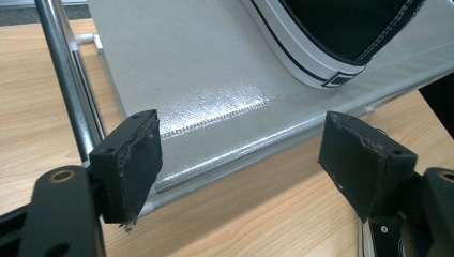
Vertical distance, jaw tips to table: 8.9 inches.
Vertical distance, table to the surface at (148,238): 0.0 inches.
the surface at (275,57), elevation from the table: 7.5 inches.
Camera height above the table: 12.5 inches.
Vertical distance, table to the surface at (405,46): 7.6 inches.
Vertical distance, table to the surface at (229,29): 7.4 inches.
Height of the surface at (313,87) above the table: 7.5 inches.
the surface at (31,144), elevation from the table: 0.0 inches.
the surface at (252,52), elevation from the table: 7.5 inches.
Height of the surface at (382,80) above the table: 7.7 inches.
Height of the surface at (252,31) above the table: 7.4 inches.
